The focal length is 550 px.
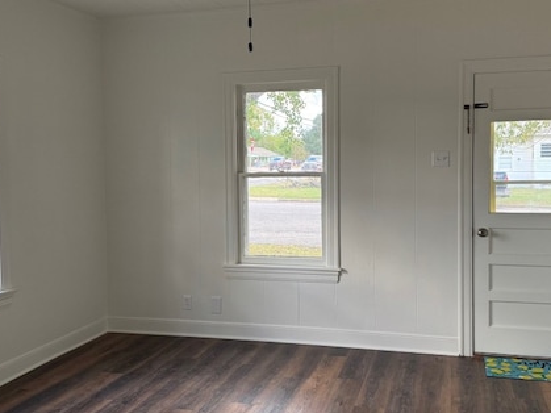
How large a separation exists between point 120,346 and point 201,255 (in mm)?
921

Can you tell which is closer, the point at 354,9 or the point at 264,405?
the point at 264,405

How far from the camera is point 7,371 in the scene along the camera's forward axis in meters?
3.68

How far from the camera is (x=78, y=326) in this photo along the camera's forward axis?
14.3 feet

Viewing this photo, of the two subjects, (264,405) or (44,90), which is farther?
(44,90)

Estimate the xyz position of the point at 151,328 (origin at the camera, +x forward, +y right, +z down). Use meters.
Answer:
(4.61, -1.02, 1.00)

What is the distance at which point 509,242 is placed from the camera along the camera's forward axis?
376 centimetres

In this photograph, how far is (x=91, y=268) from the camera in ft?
14.8

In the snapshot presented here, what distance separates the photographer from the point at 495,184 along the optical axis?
147 inches

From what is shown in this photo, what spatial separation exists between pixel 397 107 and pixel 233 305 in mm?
2006

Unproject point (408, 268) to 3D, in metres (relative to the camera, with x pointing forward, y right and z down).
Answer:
(4.00, 0.98, 0.46)

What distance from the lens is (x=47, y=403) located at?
333cm

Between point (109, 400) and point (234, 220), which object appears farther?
point (234, 220)

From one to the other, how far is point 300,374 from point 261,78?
218 cm

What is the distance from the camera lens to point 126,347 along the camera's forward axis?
427cm

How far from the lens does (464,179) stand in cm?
378

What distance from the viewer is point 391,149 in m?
3.95

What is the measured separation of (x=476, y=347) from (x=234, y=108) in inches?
99.2

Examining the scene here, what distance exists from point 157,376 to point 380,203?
196 centimetres

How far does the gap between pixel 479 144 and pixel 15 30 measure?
3238 mm

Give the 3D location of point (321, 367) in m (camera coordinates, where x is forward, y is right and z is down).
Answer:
(3.78, 0.32, 1.10)
